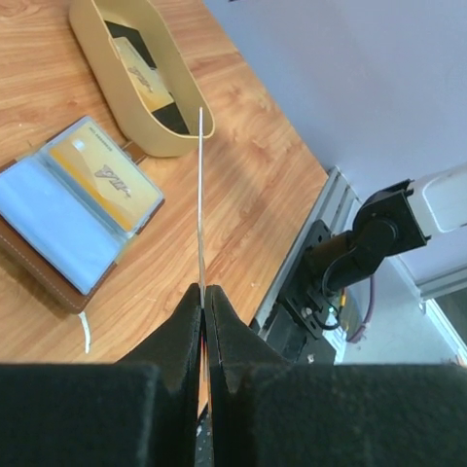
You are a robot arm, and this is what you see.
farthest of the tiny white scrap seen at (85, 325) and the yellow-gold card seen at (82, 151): yellow-gold card
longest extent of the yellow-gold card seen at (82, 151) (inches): 3.7
